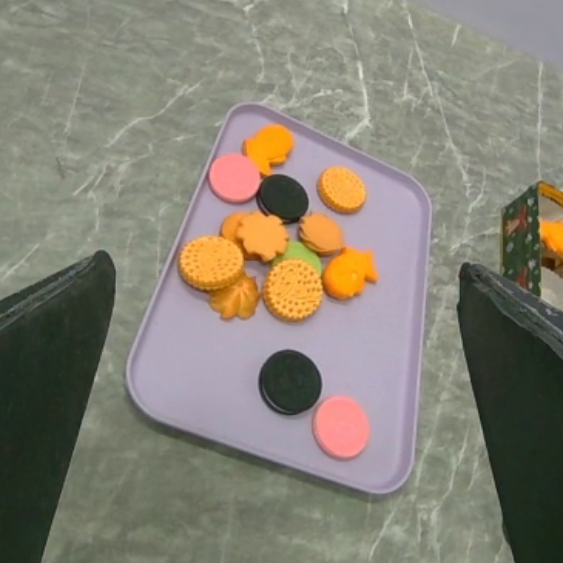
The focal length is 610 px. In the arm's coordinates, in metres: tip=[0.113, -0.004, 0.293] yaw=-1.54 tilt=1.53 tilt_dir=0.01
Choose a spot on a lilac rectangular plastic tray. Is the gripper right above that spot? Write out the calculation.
Lilac rectangular plastic tray: at (195, 363)
Spot straight below the gripper: (89, 490)
Offset right in the image: about 0.053 m
Offset up in the image: about 0.088 m
Image right, in the arm's axes = (cos(yaw), sin(yaw)) = (cos(-1.54), sin(-1.54)) = (0.031, -1.000)
Image up, in the arm's axes = (-sin(yaw), cos(yaw)) = (1.000, 0.031)
Move = offset right * image right + offset up * image up = 0.053 * (0.031, -1.000) + 0.088 * (1.000, 0.031) = (0.090, -0.050) m
New position = tip + move = (0.113, -0.004) + (0.090, -0.050) = (0.203, -0.054) m
Distance to move = sqrt(0.090^2 + (-0.050)^2) = 0.103 m
Lined up (within 0.02 m)? 0.103 >= 0.02, so no
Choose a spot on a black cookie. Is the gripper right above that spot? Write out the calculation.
Black cookie: at (290, 375)
Spot straight below the gripper: (89, 490)
Offset right in the image: about 0.121 m
Offset up in the image: about 0.087 m
Image right, in the arm's axes = (cos(yaw), sin(yaw)) = (cos(-1.54), sin(-1.54)) = (0.031, -1.000)
Image up, in the arm's axes = (-sin(yaw), cos(yaw)) = (1.000, 0.031)
Move = offset right * image right + offset up * image up = 0.121 * (0.031, -1.000) + 0.087 * (1.000, 0.031) = (0.091, -0.118) m
New position = tip + move = (0.113, -0.004) + (0.091, -0.118) = (0.204, -0.122) m
Distance to move = sqrt(0.091^2 + (-0.118)^2) = 0.149 m
Lined up (within 0.02 m)? 0.149 >= 0.02, so no
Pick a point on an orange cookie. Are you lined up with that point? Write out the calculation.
Orange cookie: at (295, 290)
Spot straight below the gripper: (89, 490)
Offset right in the image: about 0.120 m
Offset up in the image: about 0.153 m
Image right, in the arm's axes = (cos(yaw), sin(yaw)) = (cos(-1.54), sin(-1.54)) = (0.031, -1.000)
Image up, in the arm's axes = (-sin(yaw), cos(yaw)) = (1.000, 0.031)
Move = offset right * image right + offset up * image up = 0.120 * (0.031, -1.000) + 0.153 * (1.000, 0.031) = (0.157, -0.115) m
New position = tip + move = (0.113, -0.004) + (0.157, -0.115) = (0.270, -0.119) m
Distance to move = sqrt(0.157^2 + (-0.115)^2) = 0.195 m
Lined up (within 0.02 m)? 0.195 >= 0.02, so no
